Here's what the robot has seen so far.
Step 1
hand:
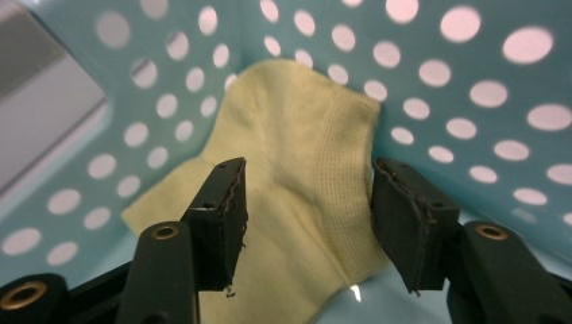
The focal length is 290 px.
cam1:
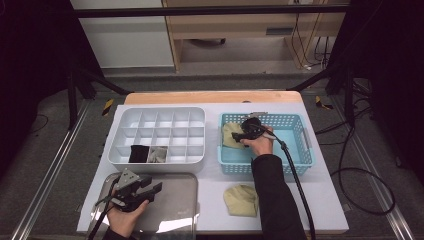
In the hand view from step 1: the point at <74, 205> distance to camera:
9.5 centimeters
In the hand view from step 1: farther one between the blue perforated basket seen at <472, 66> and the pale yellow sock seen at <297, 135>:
the pale yellow sock
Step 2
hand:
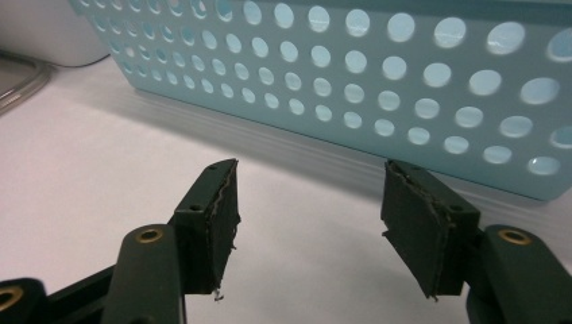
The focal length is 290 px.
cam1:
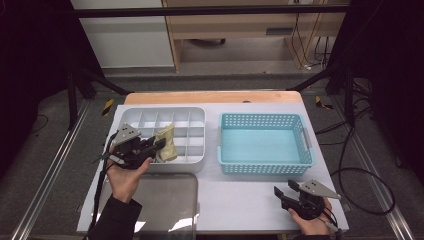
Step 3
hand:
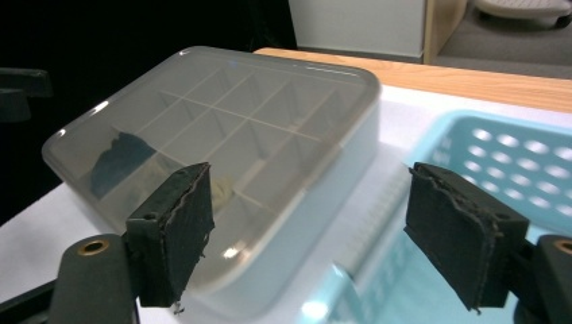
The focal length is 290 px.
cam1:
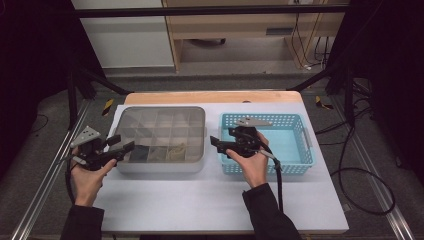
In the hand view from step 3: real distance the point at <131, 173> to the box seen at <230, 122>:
11.2 centimeters
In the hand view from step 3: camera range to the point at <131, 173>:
29.2 centimeters
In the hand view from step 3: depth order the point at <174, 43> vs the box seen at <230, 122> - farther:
the point at <174, 43>
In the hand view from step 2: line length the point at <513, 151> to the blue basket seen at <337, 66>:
7.5 centimeters
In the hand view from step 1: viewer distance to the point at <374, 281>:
10.6 centimeters
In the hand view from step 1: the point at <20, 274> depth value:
9.0 centimeters
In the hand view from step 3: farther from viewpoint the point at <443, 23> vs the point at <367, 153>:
the point at <443, 23>
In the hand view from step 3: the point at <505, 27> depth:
146.1 centimeters
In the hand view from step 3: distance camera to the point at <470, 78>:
37.9 centimeters
